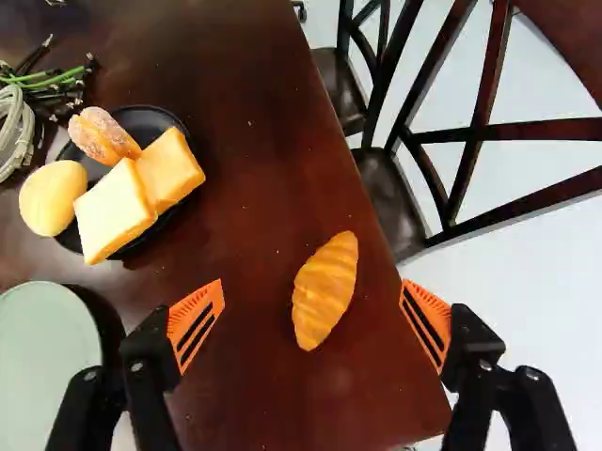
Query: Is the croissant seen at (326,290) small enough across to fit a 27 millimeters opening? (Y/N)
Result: N
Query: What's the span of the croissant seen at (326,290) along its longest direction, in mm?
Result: Roughly 127 millimeters at its longest.
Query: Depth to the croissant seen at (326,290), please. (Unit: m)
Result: I'd estimate 0.239 meters.
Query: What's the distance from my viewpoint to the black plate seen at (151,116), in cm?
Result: Around 36.3 centimeters.
